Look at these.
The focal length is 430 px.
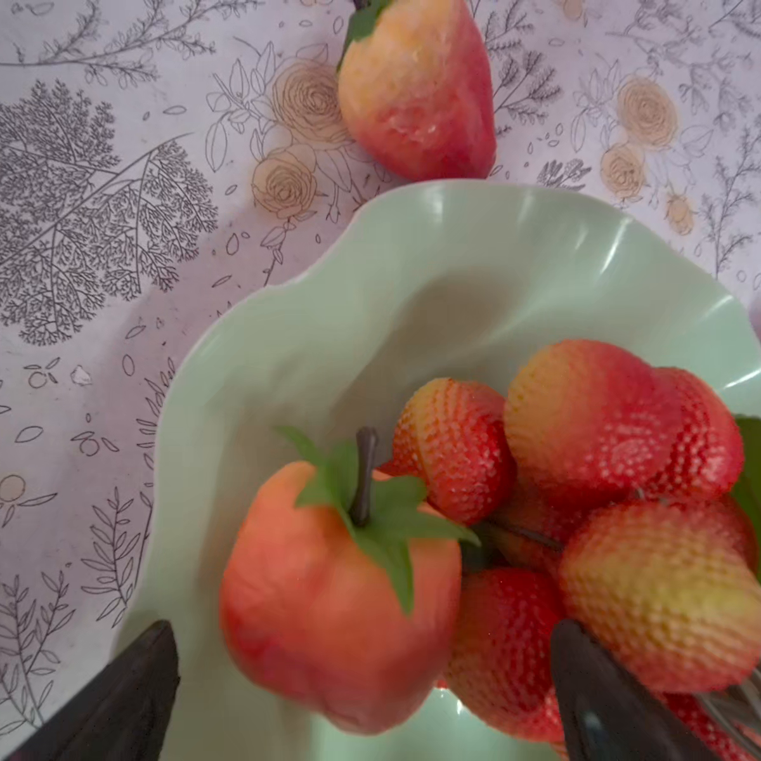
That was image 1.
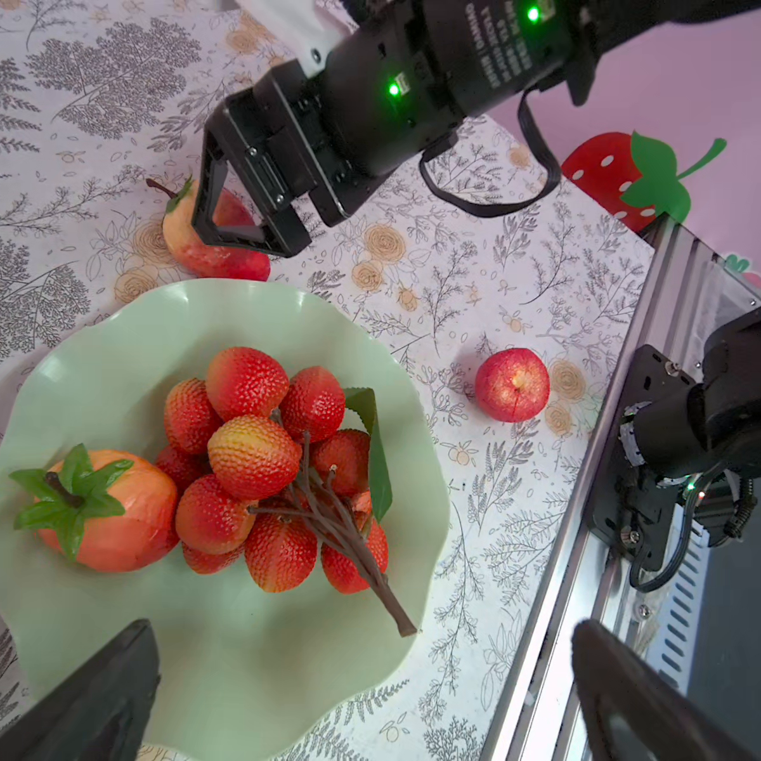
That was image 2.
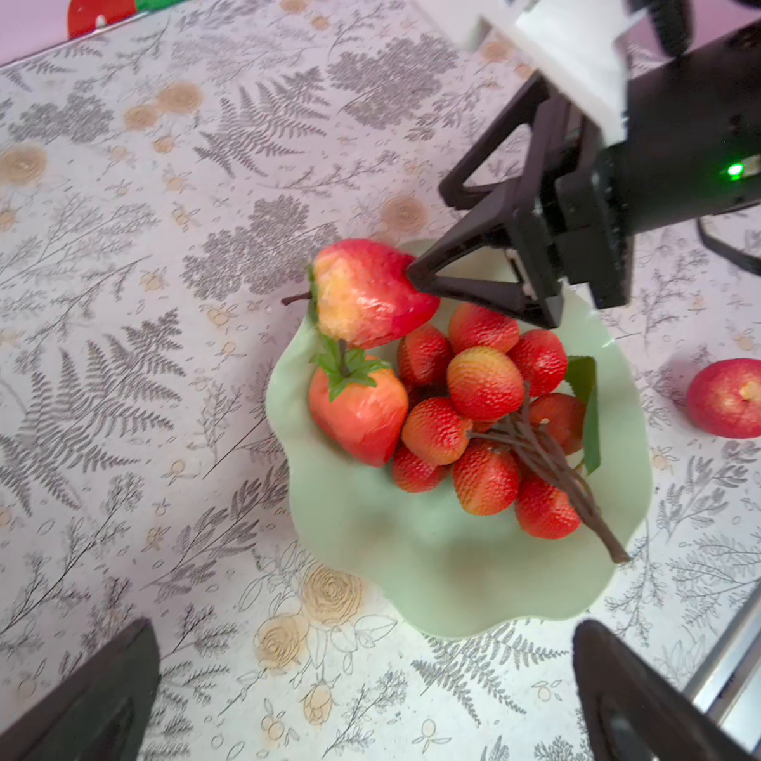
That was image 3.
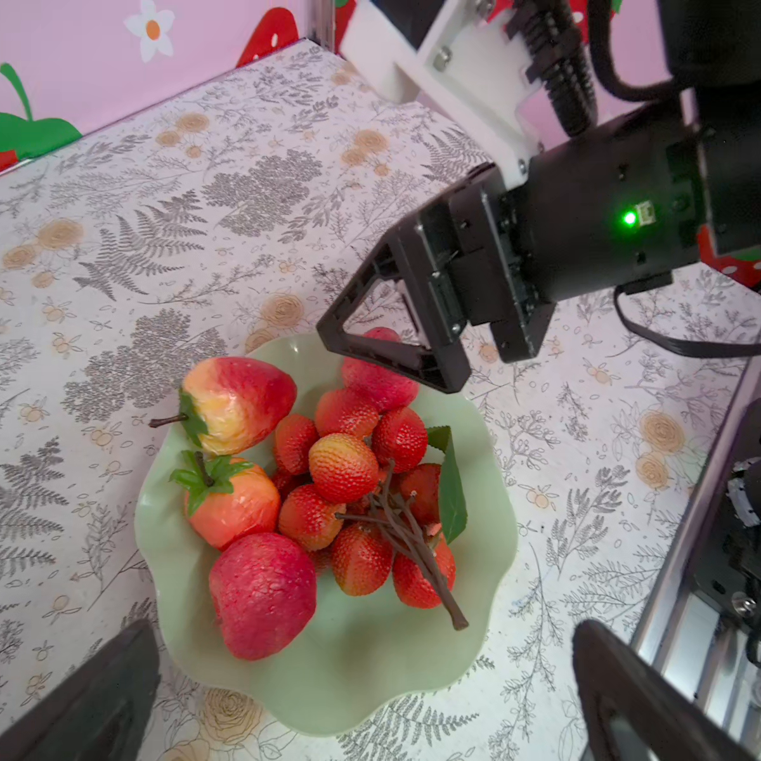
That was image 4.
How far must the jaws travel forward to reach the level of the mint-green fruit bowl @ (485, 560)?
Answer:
12.1 centimeters ahead.
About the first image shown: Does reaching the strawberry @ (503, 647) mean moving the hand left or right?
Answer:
It's right for the strawberry @ (503, 647).
